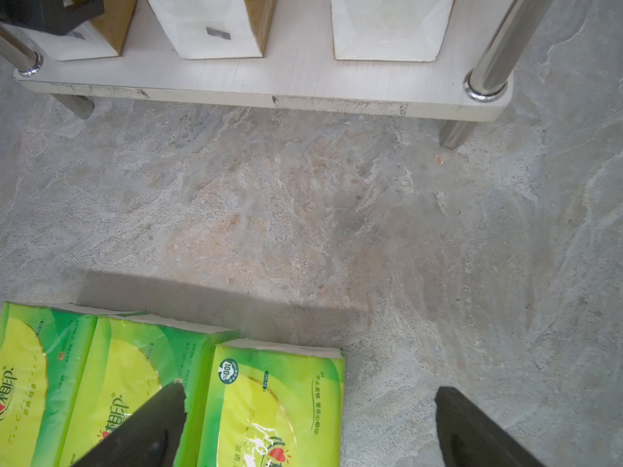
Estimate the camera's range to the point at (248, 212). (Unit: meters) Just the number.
0.290
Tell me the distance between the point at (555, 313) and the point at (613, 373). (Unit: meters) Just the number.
0.053
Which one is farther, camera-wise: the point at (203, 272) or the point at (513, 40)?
point at (203, 272)
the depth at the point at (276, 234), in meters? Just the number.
0.278
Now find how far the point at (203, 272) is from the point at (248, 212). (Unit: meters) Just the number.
0.077
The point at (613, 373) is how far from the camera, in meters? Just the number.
0.206
